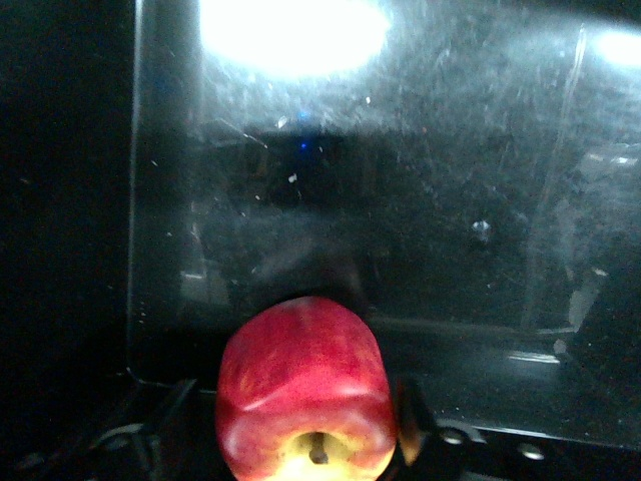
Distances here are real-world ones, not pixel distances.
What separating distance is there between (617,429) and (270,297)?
0.210m

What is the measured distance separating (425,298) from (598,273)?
83mm

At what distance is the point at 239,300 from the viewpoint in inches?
7.34

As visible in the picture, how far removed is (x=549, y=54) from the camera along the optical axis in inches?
5.93

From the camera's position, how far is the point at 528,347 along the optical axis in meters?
0.198

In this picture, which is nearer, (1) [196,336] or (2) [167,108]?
(2) [167,108]

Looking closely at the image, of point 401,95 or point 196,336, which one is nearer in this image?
point 401,95

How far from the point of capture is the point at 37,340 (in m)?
0.139

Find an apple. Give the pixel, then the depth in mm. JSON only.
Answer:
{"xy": [304, 391], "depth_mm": 124}

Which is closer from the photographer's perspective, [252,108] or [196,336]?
[252,108]

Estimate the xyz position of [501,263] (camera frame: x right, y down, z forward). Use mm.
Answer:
(84, 9, 182)

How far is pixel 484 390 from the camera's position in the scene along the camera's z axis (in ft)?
0.679

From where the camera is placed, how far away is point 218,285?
0.183 metres

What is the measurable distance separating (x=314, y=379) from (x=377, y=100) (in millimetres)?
109

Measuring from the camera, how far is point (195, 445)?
6.03 inches

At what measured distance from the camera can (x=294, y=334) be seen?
0.142 metres

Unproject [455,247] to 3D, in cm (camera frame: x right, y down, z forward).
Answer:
(6.1, 0.1, 17.9)

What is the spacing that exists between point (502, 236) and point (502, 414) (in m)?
0.105
